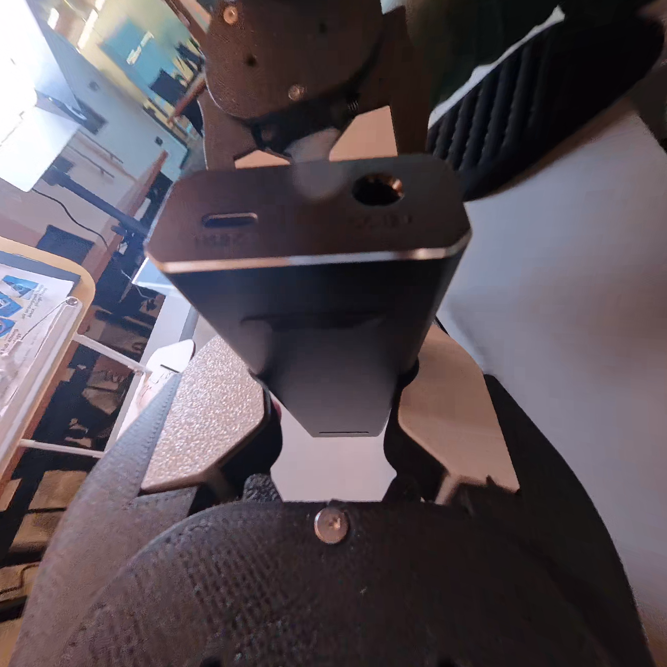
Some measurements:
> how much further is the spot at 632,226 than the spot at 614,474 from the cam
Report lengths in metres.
approximately 0.037 metres
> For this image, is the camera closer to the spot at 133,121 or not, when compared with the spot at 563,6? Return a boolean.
false
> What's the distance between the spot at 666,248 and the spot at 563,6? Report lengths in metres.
approximately 0.214 metres
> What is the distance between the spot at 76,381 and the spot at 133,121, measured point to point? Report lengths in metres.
approximately 5.506 metres
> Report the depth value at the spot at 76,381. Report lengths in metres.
approximately 1.367 metres
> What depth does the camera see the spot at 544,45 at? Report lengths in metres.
approximately 0.250 metres
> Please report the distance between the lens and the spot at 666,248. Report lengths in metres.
approximately 0.161 metres
